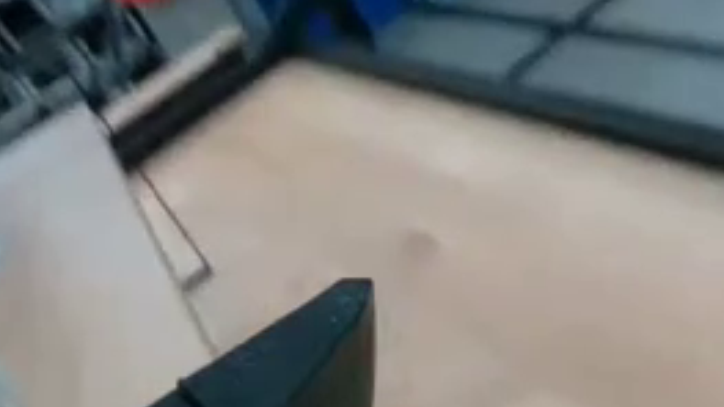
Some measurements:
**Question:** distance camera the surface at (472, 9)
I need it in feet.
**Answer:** 10 feet.

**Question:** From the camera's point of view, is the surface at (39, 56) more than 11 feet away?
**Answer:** No.

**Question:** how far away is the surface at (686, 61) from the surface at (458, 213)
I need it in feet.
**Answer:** 6 feet.

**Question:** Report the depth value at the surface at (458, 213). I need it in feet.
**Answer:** 2 feet.

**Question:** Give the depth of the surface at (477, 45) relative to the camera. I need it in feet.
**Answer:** 9 feet.

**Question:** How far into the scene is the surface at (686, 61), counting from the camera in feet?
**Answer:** 7 feet.

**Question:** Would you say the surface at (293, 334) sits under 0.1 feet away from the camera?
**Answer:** No.

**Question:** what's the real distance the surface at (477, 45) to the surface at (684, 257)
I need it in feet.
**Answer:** 8 feet.

